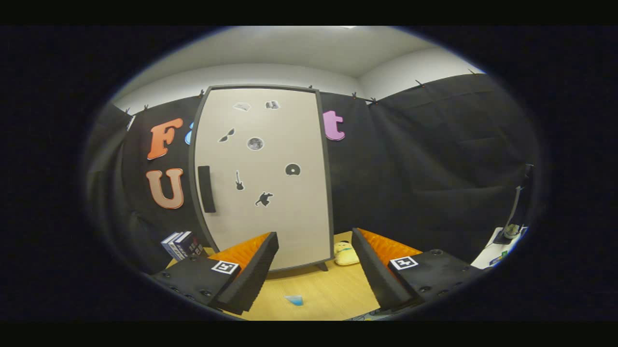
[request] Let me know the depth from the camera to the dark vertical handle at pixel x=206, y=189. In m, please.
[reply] 0.307 m.
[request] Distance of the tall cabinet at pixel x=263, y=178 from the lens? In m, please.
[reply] 0.384 m.
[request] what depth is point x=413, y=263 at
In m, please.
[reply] 0.070 m.
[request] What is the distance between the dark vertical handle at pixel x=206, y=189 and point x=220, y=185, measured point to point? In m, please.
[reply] 0.041 m.
